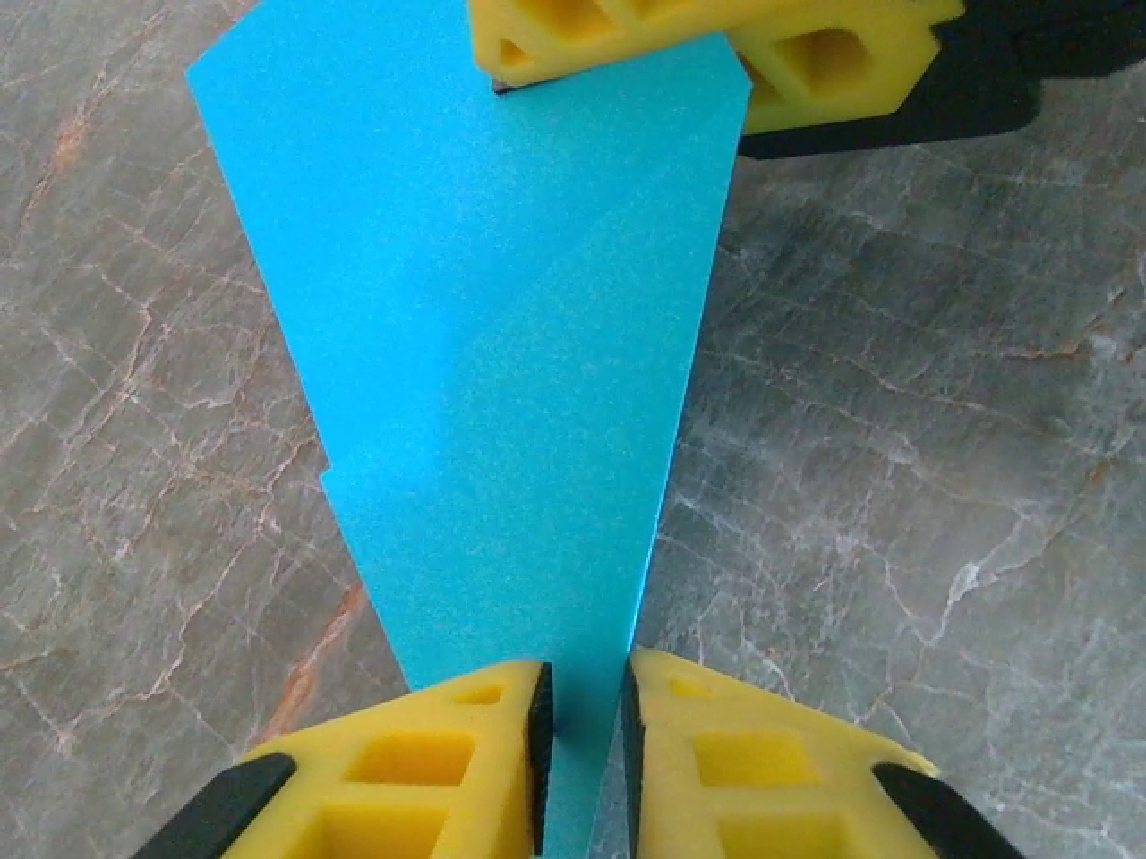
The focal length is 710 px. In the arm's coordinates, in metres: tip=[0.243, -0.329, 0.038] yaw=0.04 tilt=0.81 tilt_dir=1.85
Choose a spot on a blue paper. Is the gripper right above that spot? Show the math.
Blue paper: at (484, 263)
Where the gripper would land: (579, 690)
Offset right in the picture ≈ -0.009 m
Offset up in the picture ≈ 0.058 m
Picture right, in the arm's axes = (cos(yaw), sin(yaw)) = (cos(0.04), sin(0.04)) = (0.999, 0.040)
Picture up, in the arm's axes = (-sin(yaw), cos(yaw)) = (-0.040, 0.999)
Move = offset right × picture right + offset up × picture up = -0.009 × (0.999, 0.040) + 0.058 × (-0.040, 0.999) = (-0.011, 0.058) m
New position = tip + move = (0.243, -0.329) + (-0.011, 0.058) = (0.232, -0.271) m
Distance to move = √((-0.011)² + 0.058²) = 0.059 m
Lined up (within 0.02 m)? 0.059 ≥ 0.02, so no
